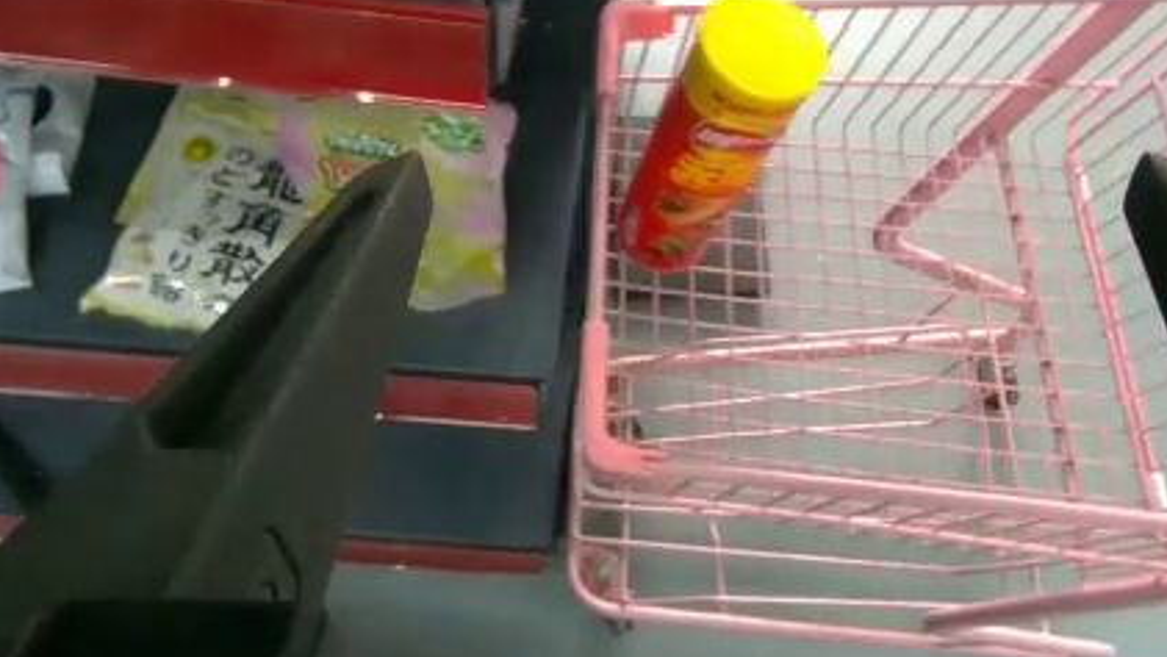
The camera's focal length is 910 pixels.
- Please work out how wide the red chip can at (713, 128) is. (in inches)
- Around 2.5 inches
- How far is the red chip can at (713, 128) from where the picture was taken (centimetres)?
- Around 49.1 centimetres
